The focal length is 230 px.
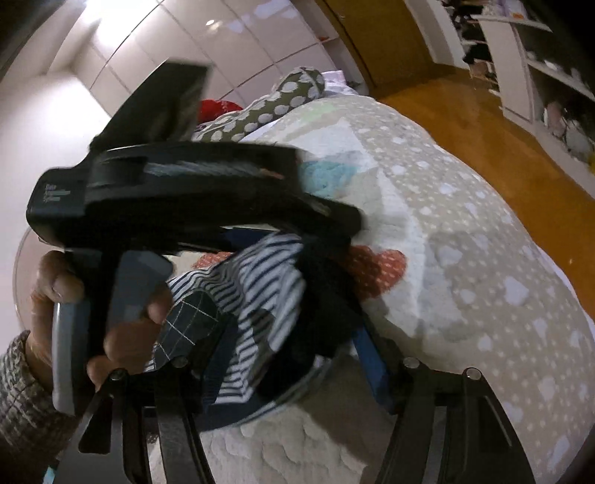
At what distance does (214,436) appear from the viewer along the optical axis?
0.111 meters

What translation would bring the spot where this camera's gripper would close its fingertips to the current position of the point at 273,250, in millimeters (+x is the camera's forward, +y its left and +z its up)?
(6, 13, 40)

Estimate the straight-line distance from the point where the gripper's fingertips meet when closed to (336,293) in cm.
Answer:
3.9

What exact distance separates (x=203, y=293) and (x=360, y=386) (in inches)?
5.52

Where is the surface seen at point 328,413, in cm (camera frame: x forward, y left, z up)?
(9.4, -1.7, -7.9)

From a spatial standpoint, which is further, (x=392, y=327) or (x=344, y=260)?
(x=344, y=260)

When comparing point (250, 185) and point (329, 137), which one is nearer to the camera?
point (250, 185)

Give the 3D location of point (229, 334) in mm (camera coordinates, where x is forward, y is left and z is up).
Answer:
(99, 30, -36)

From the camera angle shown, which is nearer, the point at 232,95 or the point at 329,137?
the point at 329,137

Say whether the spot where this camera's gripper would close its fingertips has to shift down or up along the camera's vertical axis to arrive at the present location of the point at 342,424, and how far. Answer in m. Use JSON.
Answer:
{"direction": "down", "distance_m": 0.045}

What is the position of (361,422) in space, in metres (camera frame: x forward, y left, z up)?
(0.083, -0.032, -0.078)

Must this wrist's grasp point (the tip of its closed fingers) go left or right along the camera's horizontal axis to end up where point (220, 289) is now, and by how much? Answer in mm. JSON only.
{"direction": "left", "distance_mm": 57}

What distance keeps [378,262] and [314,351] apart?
6.9 centimetres

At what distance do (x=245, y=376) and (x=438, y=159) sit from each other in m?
0.236

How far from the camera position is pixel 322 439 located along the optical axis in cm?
8.5

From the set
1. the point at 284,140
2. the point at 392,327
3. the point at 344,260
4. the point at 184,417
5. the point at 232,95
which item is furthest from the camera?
the point at 232,95

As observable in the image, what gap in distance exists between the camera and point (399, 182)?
165 millimetres

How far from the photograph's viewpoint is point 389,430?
0.074m

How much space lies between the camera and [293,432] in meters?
0.095

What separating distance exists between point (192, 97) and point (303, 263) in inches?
3.75

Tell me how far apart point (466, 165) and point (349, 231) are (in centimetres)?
15.8

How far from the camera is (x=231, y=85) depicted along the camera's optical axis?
1563 mm

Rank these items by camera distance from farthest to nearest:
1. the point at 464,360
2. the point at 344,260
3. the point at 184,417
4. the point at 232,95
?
the point at 232,95 > the point at 344,260 > the point at 464,360 > the point at 184,417

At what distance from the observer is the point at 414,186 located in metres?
0.156

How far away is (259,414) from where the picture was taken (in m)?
0.107

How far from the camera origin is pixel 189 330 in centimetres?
17.9
